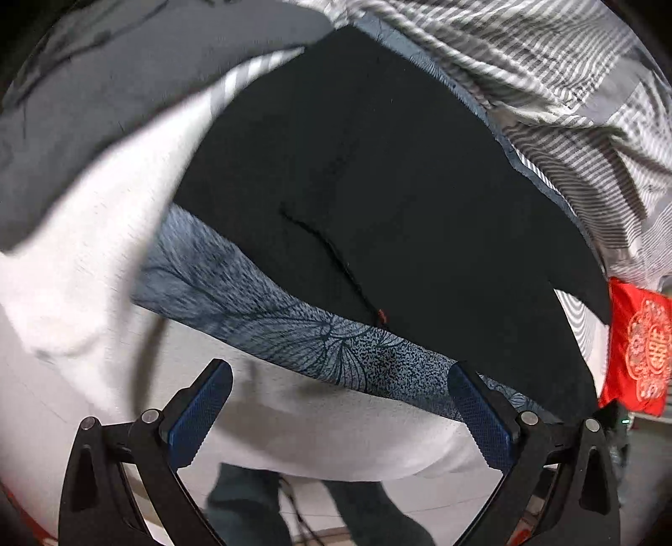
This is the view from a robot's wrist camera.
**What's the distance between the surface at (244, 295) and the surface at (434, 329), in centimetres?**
12.3 cm.

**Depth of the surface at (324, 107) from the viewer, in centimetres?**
14.4 cm.

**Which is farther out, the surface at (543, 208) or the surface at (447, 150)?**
The surface at (543, 208).

